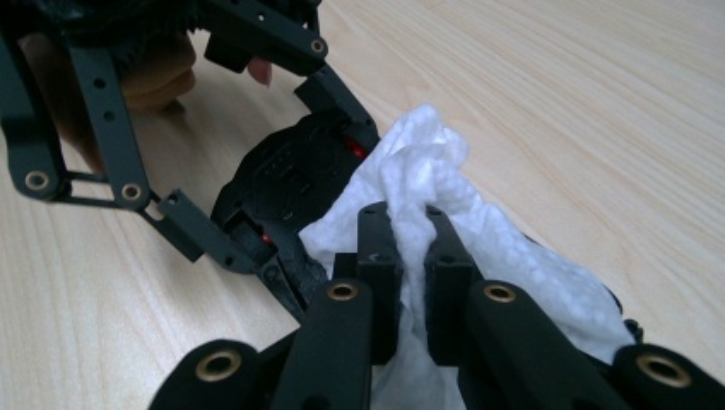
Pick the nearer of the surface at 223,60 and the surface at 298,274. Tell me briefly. Closer: the surface at 298,274
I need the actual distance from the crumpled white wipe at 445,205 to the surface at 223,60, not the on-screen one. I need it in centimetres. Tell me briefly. Around 12.7 cm, point to point.
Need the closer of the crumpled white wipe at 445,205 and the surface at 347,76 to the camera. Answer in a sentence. The crumpled white wipe at 445,205 is closer.
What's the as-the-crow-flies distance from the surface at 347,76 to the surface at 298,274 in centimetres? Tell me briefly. approx 15.4 cm
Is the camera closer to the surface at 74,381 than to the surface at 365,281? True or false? false
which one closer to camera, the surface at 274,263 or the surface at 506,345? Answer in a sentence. The surface at 506,345 is the nearer one.
